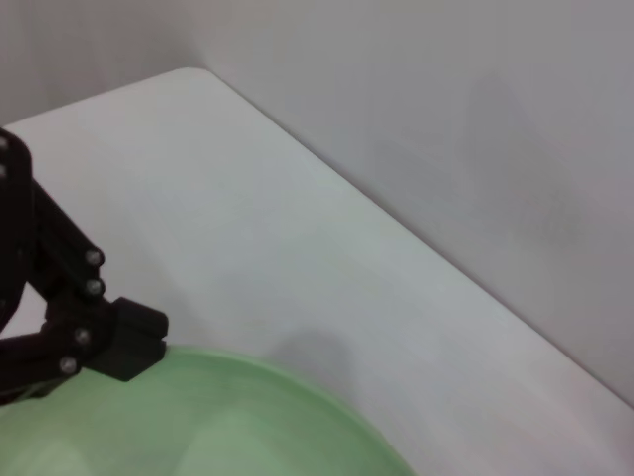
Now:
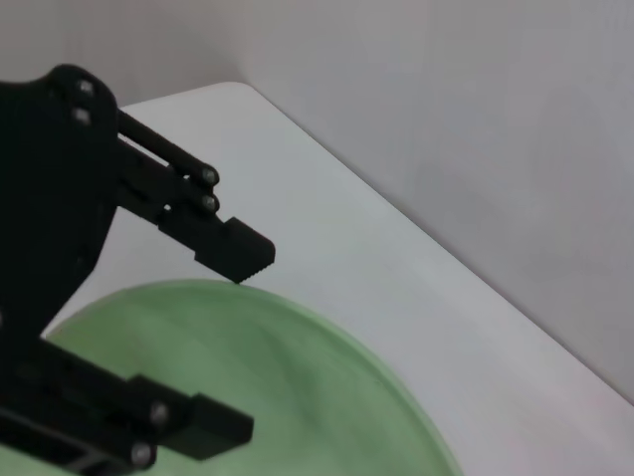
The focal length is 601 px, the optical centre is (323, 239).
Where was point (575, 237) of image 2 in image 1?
[529, 213]
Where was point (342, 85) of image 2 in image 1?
[299, 70]
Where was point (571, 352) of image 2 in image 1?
[532, 322]
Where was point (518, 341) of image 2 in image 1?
[480, 315]
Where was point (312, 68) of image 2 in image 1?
[268, 53]
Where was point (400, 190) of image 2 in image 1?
[363, 173]
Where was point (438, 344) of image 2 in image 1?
[404, 323]
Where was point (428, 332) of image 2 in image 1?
[394, 312]
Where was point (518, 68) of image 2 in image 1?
[464, 50]
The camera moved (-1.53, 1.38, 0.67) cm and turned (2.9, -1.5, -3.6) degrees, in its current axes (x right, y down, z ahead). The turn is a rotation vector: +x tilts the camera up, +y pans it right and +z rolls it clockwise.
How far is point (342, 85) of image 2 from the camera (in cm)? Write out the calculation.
In image 1: (299, 70)
Lens distortion: small
With the camera's turn undone = (299, 70) rotated by (-2.9, 1.5, 3.6) degrees = (325, 102)
Shift in x = 325 - 342 = -17 px
Pixels from centre = 325 - 323 = 2 px
Depth = (focal length * move right - pixels from centre * move ahead) / shift = (601 * (-1.53) - 2 * 0.67) / (-17) = (-919.53 - 1.34) / (-17) = -920.87 / (-17) = 54.2 cm
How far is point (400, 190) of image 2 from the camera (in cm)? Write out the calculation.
In image 1: (363, 173)
Lens distortion: small
With the camera's turn undone = (363, 173) rotated by (-2.9, 1.5, 3.6) degrees = (382, 207)
Shift in x = 382 - 400 = -18 px
Pixels from centre = 382 - 323 = 59 px
Depth = (focal length * move right - pixels from centre * move ahead) / shift = (601 * (-1.53) - 59 * 0.67) / (-18) = (-919.53 - 39.53) / (-18) = -959.06 / (-18) = 53.3 cm
